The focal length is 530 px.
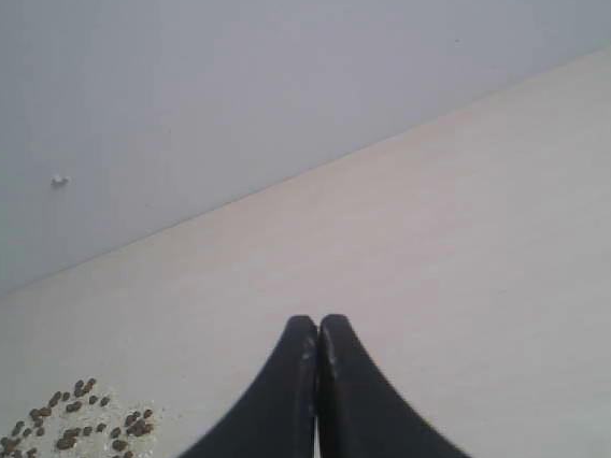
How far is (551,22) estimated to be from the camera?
1.954ft

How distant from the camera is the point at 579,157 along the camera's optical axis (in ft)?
1.54

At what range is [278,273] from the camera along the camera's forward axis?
0.54m

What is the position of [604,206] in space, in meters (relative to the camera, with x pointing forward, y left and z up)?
(0.405, -0.229, 0.017)

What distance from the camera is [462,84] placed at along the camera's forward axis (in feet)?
2.09

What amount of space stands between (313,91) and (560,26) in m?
0.29

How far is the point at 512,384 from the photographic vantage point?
32.2cm

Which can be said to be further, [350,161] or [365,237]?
[350,161]

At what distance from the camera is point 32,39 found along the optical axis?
63.5 cm

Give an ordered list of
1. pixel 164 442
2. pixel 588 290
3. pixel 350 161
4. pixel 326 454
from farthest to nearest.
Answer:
pixel 350 161, pixel 164 442, pixel 588 290, pixel 326 454

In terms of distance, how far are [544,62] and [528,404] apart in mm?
460

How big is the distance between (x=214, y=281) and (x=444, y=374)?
302mm

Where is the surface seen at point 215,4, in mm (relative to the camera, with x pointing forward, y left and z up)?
(601, 103, 256)

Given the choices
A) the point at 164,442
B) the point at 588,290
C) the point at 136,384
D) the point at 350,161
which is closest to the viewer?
the point at 588,290

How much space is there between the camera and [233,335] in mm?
486

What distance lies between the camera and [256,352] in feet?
1.49

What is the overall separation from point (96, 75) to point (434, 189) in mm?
432

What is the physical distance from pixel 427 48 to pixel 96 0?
0.39m

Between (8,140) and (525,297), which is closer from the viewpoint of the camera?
(525,297)

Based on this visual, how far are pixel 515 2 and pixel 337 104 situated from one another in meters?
0.23

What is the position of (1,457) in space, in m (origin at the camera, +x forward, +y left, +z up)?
(0.496, 0.274, -0.206)

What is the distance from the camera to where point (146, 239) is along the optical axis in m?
0.76
